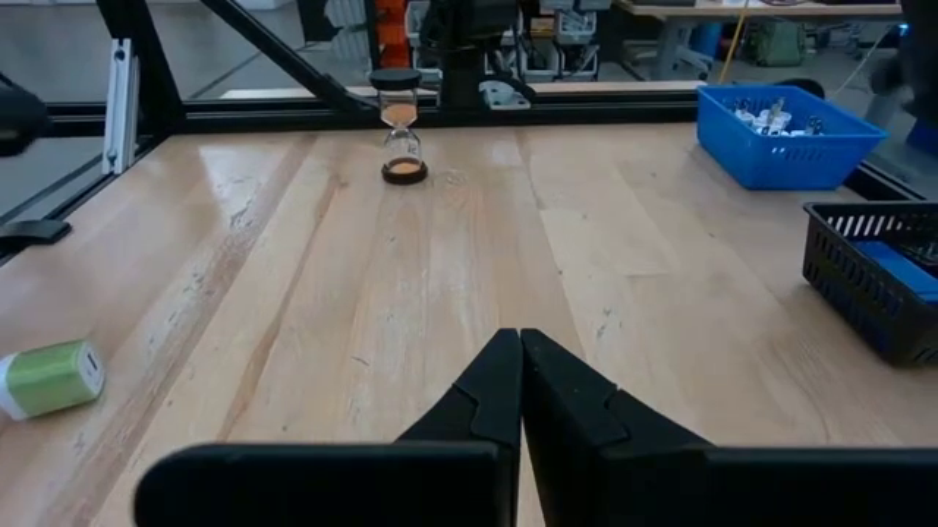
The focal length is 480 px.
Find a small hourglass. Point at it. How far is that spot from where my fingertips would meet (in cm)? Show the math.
Where the fingertips would meet: at (516, 348), depth ≈ 10.9 cm
Small hourglass: at (396, 81), depth ≈ 41.4 cm
Ahead = object depth - fingertip depth = 41.4 - 10.9 = 30.5 cm
Right of the fingertips ≈ -7.4 cm
Down from the fingertips ≈ -18.0 cm
Straight-line distance = √(ahead² + right² + down²) = √(30.5² + (-7.4)² + (-18.0)²) = 36.2 cm
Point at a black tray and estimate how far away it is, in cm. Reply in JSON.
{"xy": [881, 306], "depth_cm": 26.4}
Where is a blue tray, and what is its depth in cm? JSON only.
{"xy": [773, 163], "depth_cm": 43.1}
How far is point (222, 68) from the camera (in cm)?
316.1
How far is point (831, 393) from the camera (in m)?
0.26
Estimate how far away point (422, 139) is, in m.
0.56
